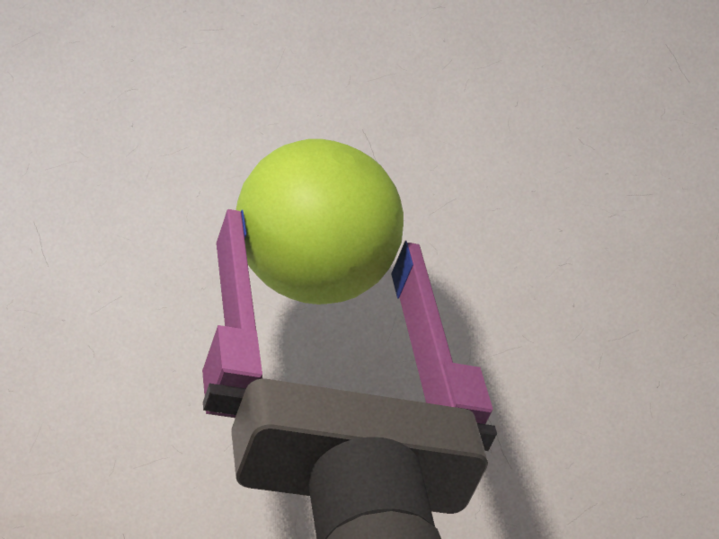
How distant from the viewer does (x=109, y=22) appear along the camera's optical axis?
929mm

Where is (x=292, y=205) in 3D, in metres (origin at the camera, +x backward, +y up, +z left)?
(-0.678, 0.029, 0.030)

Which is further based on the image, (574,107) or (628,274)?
(574,107)

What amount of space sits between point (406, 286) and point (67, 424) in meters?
0.208

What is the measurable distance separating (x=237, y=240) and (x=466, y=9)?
1.075 feet

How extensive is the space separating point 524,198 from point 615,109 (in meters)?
0.087

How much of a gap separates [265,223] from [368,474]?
0.541 ft

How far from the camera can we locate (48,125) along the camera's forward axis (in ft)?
2.913

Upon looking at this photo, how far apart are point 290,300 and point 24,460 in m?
0.167

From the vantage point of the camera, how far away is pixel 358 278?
2.272 ft

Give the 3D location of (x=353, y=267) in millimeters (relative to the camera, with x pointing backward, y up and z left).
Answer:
(-686, 1, 3)

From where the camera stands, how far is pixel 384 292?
0.831 m

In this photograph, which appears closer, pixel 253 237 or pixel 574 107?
pixel 253 237

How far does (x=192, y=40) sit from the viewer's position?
36.29 inches

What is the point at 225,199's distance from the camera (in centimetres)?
86.2

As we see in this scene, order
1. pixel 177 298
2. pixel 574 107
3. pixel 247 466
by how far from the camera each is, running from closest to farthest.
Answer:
pixel 247 466, pixel 177 298, pixel 574 107

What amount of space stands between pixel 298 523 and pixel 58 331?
0.568ft

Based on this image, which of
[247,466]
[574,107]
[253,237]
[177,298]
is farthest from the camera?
[574,107]

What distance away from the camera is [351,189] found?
0.683 meters

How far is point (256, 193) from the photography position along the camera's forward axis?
690 mm

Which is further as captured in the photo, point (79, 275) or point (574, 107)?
point (574, 107)

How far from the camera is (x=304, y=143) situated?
0.704m

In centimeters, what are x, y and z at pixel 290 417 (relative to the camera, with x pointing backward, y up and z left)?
(-57.6, -5.7, 2.7)
